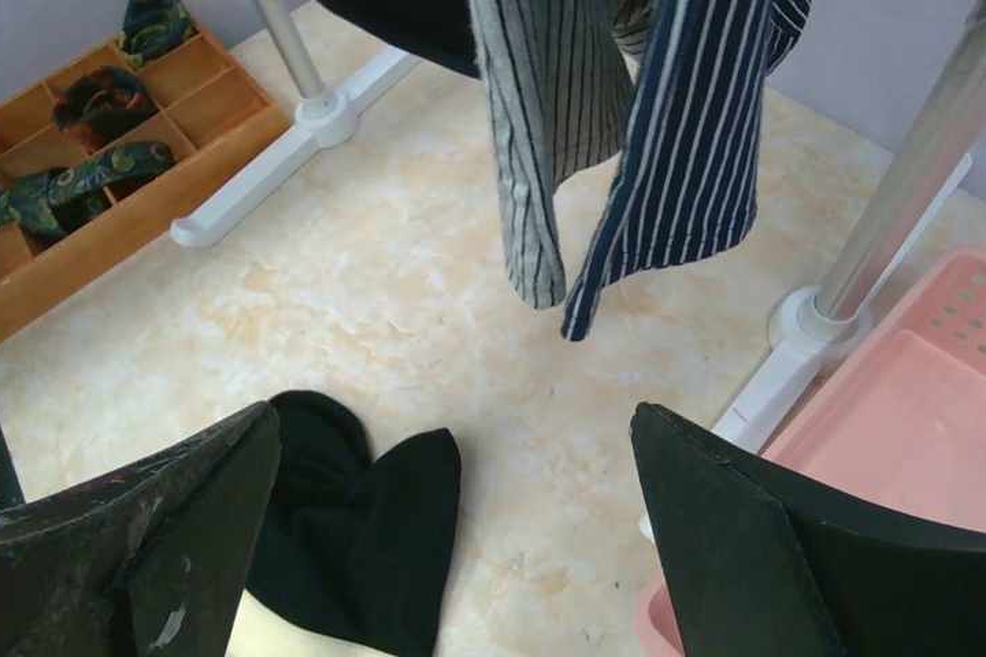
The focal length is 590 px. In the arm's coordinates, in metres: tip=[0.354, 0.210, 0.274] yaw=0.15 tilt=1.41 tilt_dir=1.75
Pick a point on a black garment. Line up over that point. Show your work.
Black garment: at (356, 539)
Spot straight below the gripper: (524, 577)
Offset right in the picture ≈ -0.100 m
Offset up in the picture ≈ 0.018 m
Picture right, in the arm's axes = (cos(yaw), sin(yaw)) = (cos(0.15), sin(0.15)) = (0.989, 0.149)
Picture up, in the arm's axes = (-sin(yaw), cos(yaw)) = (-0.149, 0.989)
Move = offset right × picture right + offset up × picture up = -0.100 × (0.989, 0.149) + 0.018 × (-0.149, 0.989) = (-0.102, 0.003) m
New position = tip + move = (0.354, 0.210) + (-0.102, 0.003) = (0.252, 0.213) m
Distance to move = √((-0.102)² + 0.003²) = 0.102 m
Already lined up (within 0.02 m)? 0.102 ≥ 0.02, so no
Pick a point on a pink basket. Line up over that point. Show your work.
Pink basket: at (925, 430)
Spot straight below the gripper: (524, 577)
Offset right in the picture ≈ 0.256 m
Offset up in the picture ≈ 0.079 m
Picture right, in the arm's axes = (cos(yaw), sin(yaw)) = (cos(0.15), sin(0.15)) = (0.989, 0.149)
Picture up, in the arm's axes = (-sin(yaw), cos(yaw)) = (-0.149, 0.989)
Move = offset right × picture right + offset up × picture up = 0.256 × (0.989, 0.149) + 0.079 × (-0.149, 0.989) = (0.241, 0.116) m
New position = tip + move = (0.354, 0.210) + (0.241, 0.116) = (0.595, 0.326) m
Distance to move = √(0.241² + 0.116²) = 0.267 m
Already lined up (within 0.02 m)? 0.267 ≥ 0.02, so no
